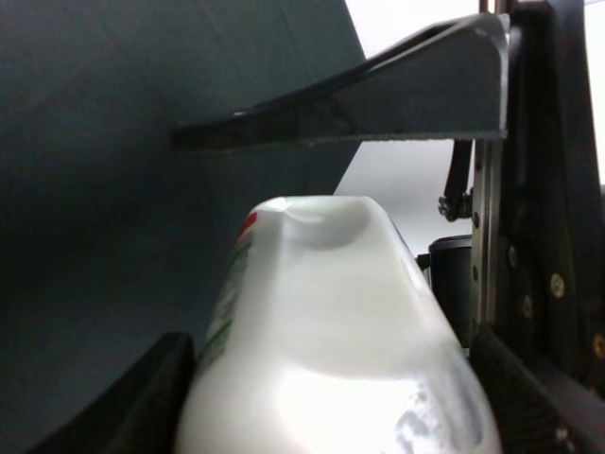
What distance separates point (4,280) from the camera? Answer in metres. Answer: around 0.247 m
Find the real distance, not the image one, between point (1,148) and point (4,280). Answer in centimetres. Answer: around 5.6 cm
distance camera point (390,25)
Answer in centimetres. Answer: around 69.4 cm
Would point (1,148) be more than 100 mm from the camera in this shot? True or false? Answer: true
